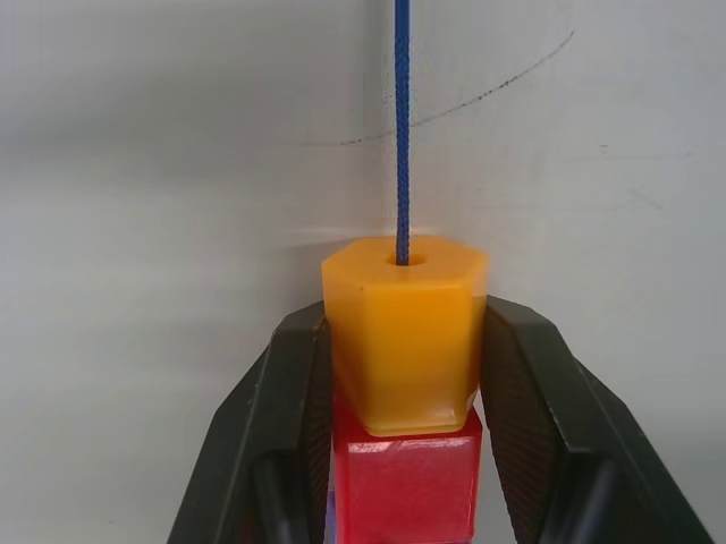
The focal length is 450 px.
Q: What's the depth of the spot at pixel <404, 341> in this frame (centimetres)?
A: 7.7 centimetres
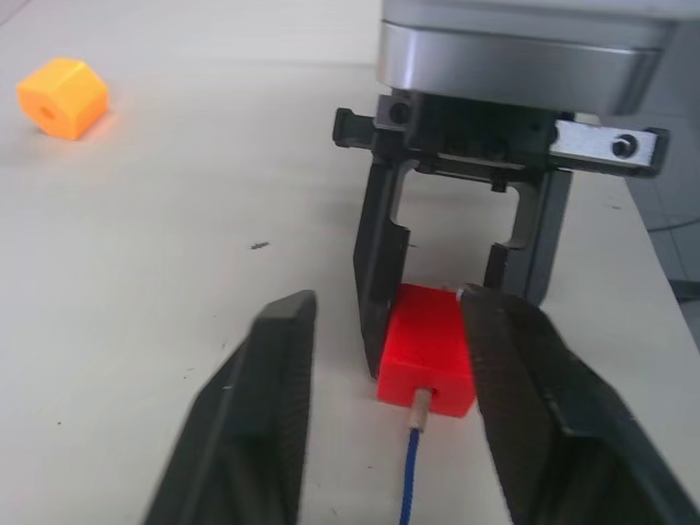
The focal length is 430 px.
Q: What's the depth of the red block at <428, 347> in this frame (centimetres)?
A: 12.4 centimetres
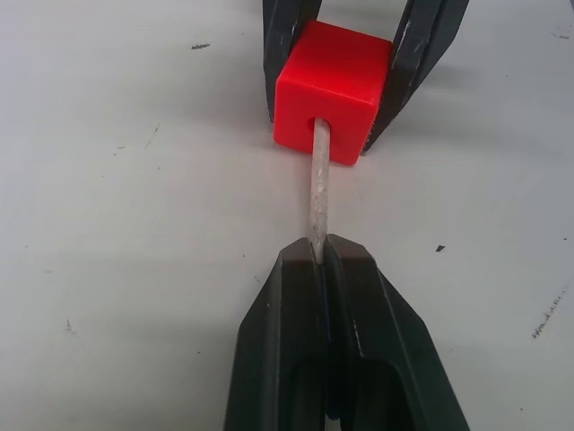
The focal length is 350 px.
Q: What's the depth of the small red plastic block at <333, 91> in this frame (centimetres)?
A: 9.6 centimetres
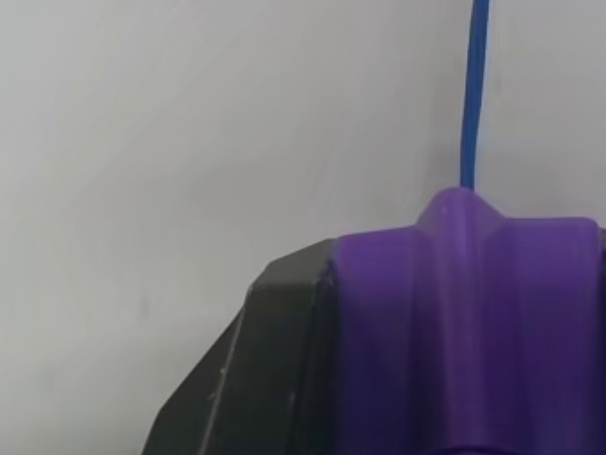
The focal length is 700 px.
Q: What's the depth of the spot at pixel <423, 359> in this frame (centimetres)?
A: 7.5 centimetres
